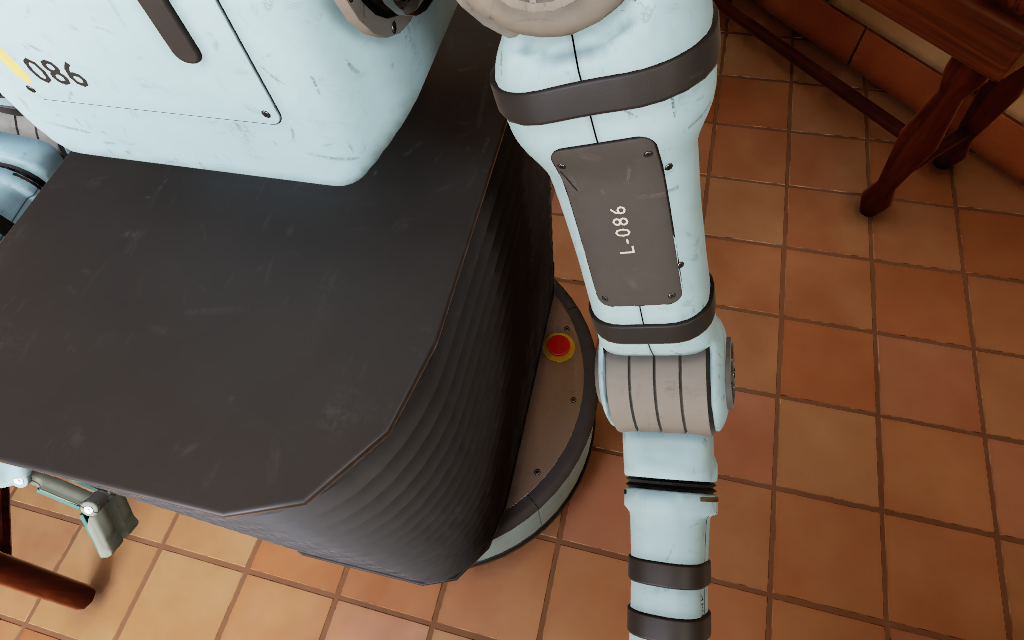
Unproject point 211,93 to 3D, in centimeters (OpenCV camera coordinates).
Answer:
(-14.9, -11.2, 28.8)

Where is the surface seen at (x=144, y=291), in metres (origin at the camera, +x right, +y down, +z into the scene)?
(-0.233, -0.018, 0.367)

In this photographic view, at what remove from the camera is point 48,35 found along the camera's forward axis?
27.8 cm

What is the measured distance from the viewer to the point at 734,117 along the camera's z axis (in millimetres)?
1373

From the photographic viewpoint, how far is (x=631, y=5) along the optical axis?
21.5 centimetres

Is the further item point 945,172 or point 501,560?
point 945,172

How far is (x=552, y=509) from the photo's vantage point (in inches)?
33.64

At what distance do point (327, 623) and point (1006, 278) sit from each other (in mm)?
1382

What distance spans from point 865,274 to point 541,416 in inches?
30.38

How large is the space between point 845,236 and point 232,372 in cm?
122.0

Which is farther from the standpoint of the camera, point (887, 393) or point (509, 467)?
point (887, 393)

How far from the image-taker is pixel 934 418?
1.00m

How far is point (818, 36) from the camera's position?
1449mm

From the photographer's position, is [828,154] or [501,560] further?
[828,154]

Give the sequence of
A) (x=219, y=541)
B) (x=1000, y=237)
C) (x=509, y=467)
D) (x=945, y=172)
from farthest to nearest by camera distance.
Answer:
1. (x=945, y=172)
2. (x=1000, y=237)
3. (x=219, y=541)
4. (x=509, y=467)

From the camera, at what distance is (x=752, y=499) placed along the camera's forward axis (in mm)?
962

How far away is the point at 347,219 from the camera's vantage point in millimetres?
382

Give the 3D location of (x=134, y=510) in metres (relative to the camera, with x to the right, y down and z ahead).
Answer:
(-0.675, 0.341, 1.038)

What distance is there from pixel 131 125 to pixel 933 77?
4.999ft

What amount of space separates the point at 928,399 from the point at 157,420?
1.16 m

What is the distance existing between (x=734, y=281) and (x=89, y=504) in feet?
3.52

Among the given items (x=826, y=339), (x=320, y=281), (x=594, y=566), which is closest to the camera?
(x=320, y=281)

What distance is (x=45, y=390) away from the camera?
1.112 ft
